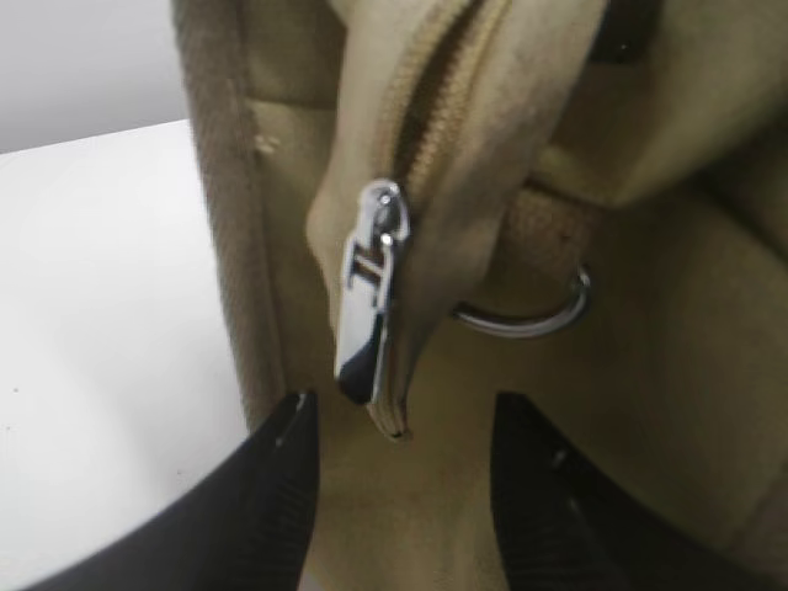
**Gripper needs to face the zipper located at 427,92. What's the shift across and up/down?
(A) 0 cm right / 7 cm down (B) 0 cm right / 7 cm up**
B

